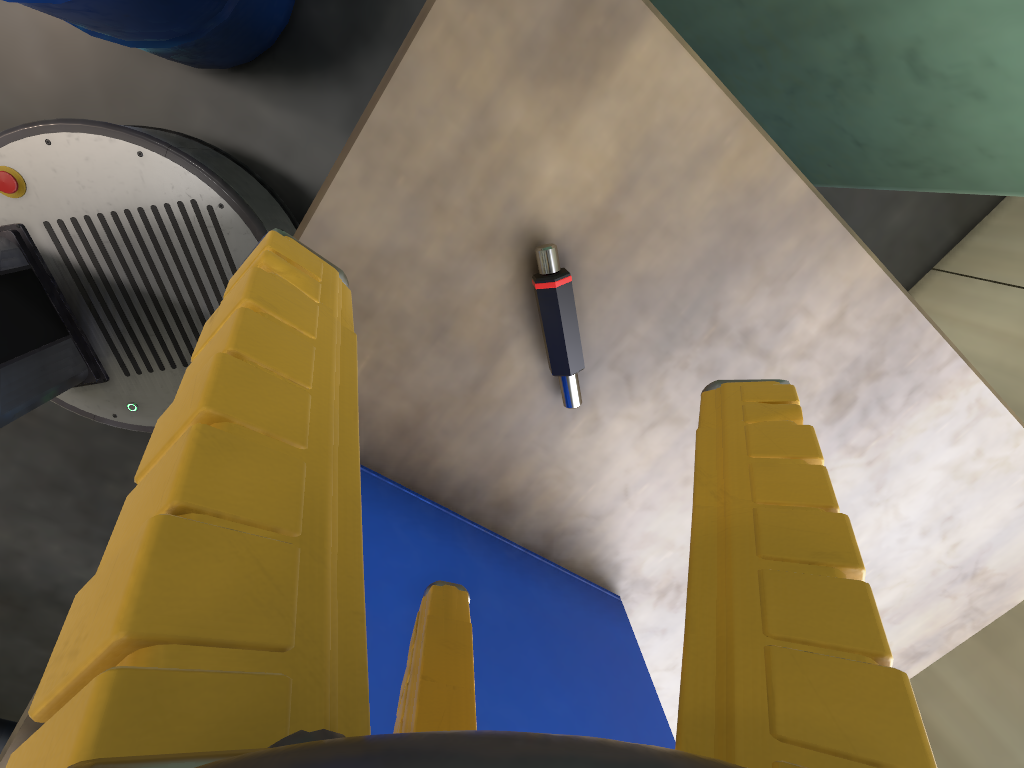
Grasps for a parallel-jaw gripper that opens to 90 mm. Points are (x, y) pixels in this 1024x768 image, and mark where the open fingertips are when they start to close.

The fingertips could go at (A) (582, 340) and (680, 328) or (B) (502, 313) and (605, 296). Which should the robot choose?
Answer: B

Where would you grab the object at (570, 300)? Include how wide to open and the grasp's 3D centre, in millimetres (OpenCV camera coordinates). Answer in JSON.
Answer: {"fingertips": [[519, 315], [590, 299]], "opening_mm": 43, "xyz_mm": [25, -44, 273]}

